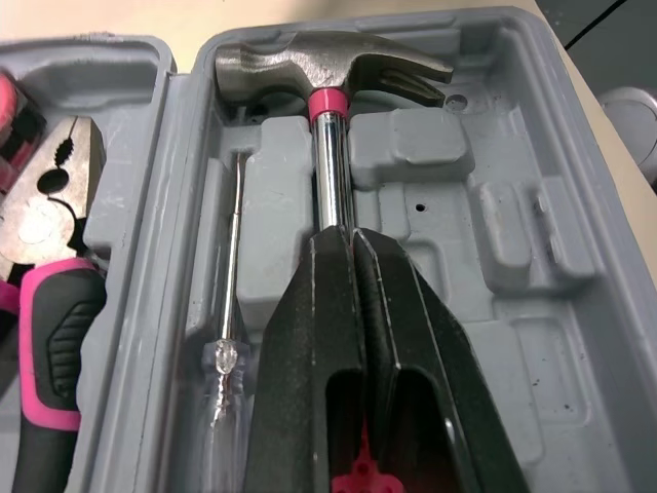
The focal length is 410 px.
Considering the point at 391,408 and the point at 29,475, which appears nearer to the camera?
the point at 391,408

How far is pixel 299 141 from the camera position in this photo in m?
0.12

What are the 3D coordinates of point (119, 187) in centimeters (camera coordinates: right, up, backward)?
(-6.2, 1.7, -11.8)

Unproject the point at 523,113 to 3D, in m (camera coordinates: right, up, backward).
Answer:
(0.063, 0.043, -0.129)

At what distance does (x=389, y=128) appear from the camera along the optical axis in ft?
0.39

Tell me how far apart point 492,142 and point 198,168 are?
0.301 feet

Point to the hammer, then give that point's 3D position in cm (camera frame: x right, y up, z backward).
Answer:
(329, 67), at (0.0, 5.6, -12.6)

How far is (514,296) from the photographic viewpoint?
0.11m

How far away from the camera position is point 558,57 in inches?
4.88

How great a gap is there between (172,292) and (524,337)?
0.300ft

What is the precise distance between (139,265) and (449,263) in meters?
0.08

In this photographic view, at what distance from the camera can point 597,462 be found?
9.3 centimetres

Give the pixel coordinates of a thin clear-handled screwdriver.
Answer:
(228, 309)

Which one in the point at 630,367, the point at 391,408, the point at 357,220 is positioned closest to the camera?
the point at 391,408

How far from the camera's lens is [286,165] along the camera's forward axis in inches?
4.65

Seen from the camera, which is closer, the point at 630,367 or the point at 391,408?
the point at 391,408

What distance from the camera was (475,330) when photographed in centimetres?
9.7

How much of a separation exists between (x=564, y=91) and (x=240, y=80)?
0.10 meters

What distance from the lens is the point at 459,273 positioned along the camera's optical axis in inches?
4.33
